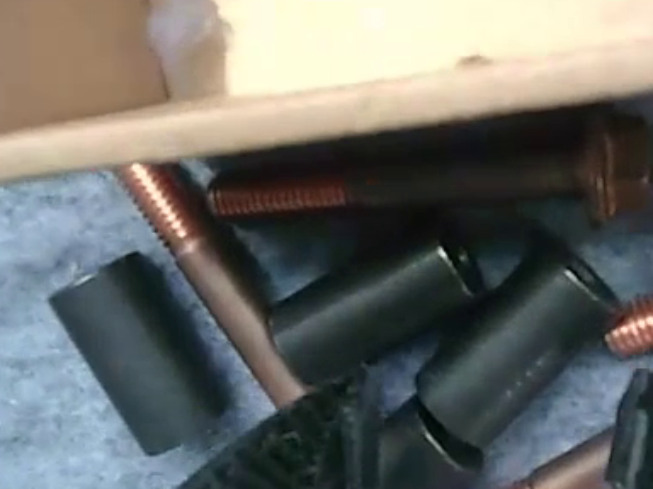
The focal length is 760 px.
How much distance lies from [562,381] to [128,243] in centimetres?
8.5

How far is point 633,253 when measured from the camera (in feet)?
0.416

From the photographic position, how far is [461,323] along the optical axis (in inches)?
5.23

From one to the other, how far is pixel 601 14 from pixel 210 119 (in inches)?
2.68

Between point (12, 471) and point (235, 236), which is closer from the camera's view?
point (235, 236)

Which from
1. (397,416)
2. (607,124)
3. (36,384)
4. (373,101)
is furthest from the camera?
(36,384)

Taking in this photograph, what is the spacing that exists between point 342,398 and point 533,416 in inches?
1.72

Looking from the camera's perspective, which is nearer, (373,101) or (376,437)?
(373,101)

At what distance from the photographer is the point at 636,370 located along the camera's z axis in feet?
0.401

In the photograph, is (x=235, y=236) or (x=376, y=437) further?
(x=235, y=236)

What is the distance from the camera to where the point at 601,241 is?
5.04 inches

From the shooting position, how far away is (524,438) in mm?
140

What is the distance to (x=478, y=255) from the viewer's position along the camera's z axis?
0.134 meters

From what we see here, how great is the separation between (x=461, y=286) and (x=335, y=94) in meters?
0.050

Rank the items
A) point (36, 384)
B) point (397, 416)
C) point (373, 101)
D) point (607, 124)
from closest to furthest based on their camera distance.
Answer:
point (373, 101)
point (607, 124)
point (397, 416)
point (36, 384)

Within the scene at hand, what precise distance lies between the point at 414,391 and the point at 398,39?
0.064 meters

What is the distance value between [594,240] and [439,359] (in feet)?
0.111

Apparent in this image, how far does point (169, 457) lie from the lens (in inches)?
6.31

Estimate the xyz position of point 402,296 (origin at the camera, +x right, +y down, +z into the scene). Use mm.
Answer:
(12, 8, 124)

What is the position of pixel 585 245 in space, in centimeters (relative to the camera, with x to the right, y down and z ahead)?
(4.5, 0.0, 12.9)

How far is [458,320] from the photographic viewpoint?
137mm

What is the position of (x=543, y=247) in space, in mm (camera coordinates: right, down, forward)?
(37, 0, 127)

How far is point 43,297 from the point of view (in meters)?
0.159
